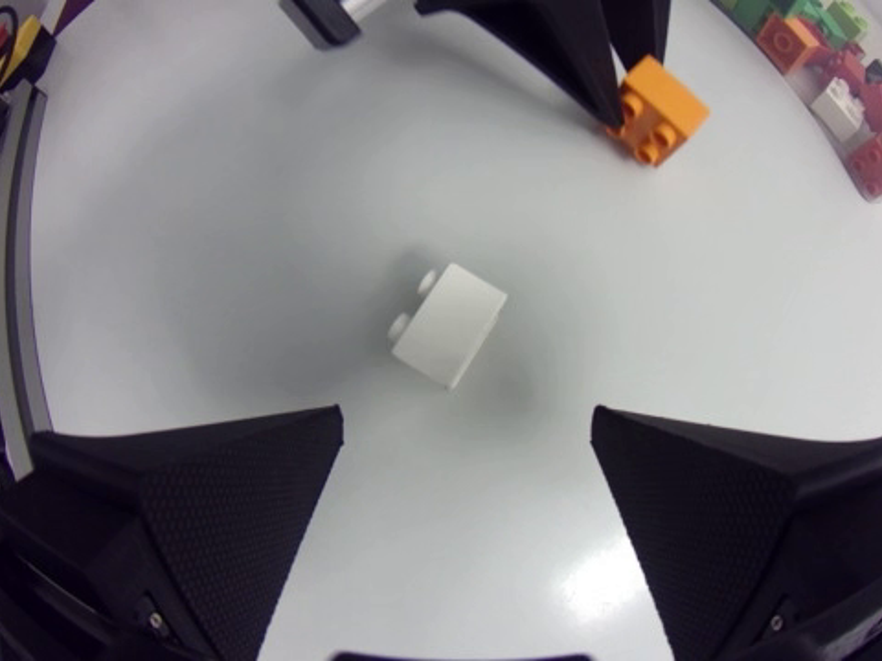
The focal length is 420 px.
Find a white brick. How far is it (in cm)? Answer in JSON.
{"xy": [449, 325], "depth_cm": 11.5}
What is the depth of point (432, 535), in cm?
13.1
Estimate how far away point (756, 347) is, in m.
0.146
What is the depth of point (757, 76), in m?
0.179
